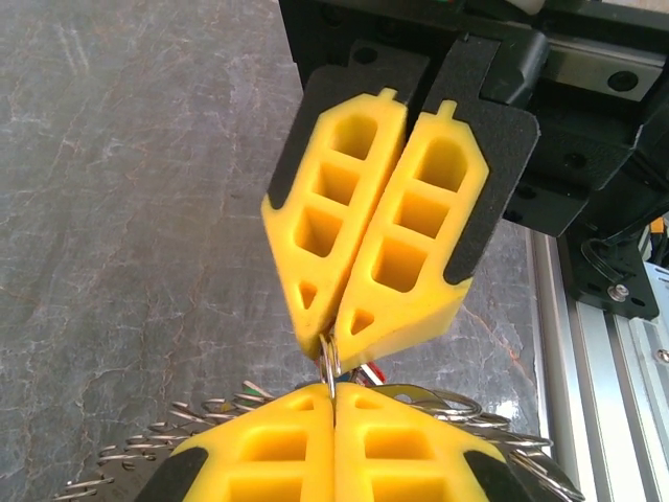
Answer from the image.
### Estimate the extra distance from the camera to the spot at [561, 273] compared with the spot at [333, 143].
22.6 cm

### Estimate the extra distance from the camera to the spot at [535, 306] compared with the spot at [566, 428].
5.3 cm

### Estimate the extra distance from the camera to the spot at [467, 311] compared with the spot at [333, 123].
18.3 cm

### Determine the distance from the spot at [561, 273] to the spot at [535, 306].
5.1 cm

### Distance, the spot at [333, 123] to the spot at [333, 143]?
0.5 cm

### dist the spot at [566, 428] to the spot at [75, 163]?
36.6 cm

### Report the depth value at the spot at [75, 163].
29.0 cm

